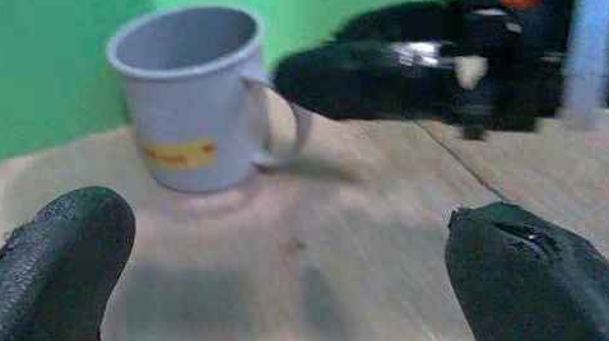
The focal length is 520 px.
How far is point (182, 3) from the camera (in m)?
0.343
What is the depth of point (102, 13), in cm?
32.9
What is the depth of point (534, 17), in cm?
16.9
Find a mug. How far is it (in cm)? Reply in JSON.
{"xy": [214, 134], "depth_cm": 27.8}
